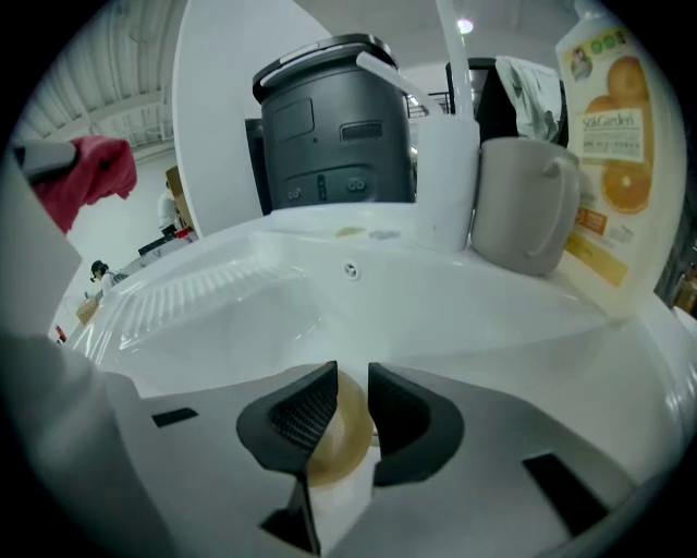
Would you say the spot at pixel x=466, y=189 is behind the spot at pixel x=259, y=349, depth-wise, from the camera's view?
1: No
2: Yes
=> 1
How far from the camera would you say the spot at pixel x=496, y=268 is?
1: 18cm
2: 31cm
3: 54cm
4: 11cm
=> 4
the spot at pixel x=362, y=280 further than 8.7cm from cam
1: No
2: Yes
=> 2
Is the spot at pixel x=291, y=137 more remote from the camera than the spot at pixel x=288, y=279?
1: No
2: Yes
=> 2
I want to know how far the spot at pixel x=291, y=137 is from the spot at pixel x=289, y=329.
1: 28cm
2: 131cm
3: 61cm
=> 3
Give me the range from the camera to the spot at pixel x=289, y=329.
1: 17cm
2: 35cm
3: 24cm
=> 3
